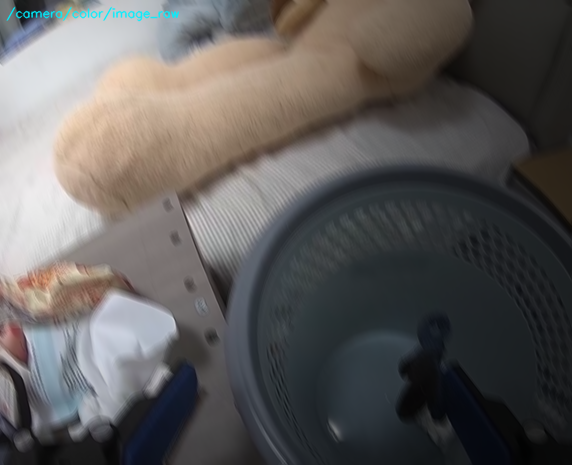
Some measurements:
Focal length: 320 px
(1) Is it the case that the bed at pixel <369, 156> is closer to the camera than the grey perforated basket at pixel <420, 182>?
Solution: no
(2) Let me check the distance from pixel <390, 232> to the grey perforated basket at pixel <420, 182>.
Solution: 5.7cm
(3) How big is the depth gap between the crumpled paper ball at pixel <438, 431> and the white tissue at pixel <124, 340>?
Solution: 11.3cm
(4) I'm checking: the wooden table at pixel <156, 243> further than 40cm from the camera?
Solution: no
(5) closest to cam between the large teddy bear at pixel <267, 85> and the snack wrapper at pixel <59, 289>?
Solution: the snack wrapper
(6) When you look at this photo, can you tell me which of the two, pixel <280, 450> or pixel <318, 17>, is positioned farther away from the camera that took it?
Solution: pixel <318, 17>
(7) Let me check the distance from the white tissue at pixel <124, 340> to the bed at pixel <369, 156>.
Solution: 42.6cm
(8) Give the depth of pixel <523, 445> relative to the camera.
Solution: 4.8cm
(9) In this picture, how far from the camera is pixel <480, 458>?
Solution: 5.9cm
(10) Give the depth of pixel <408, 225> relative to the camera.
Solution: 27.2cm
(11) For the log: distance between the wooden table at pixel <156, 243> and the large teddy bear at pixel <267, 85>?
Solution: 30.8cm
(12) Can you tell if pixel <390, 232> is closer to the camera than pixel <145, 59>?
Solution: yes
